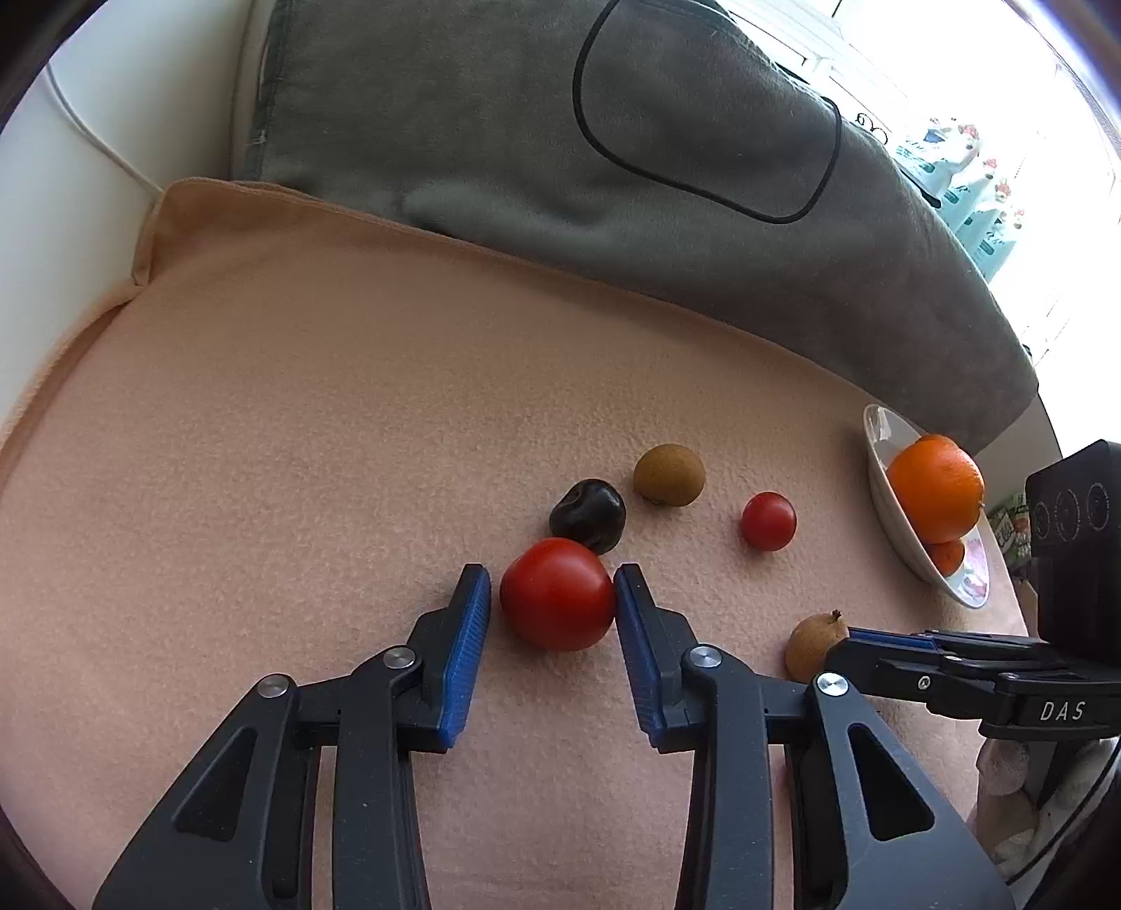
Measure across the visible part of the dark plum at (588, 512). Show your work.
Actual size ≈ 2.3 cm
Edge pixels: (560, 500), (624, 527)
Size in the image = √((624 − 560)² + (527 − 500)²) = 69 px
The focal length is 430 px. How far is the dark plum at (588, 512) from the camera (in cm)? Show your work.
Distance from the camera = focal length × actual size ÷ size in the image = 430 × 2.3 ÷ 69 = 14.3 cm
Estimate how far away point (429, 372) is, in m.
0.169
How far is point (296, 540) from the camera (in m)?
0.110
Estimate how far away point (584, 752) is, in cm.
10.2
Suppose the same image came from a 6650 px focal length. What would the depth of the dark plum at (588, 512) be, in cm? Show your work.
Distance from the camera = focal length × actual size ÷ size in the image = 6650 × 2.3 ÷ 69 = 221.7 cm
